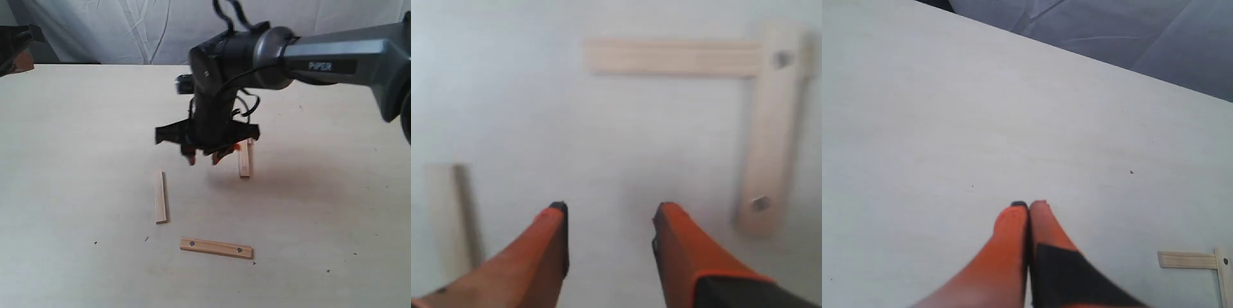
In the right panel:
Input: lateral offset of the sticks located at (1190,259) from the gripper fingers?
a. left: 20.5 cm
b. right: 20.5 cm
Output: b
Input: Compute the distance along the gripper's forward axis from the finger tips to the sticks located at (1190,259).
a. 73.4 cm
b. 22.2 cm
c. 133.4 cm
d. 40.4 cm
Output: b
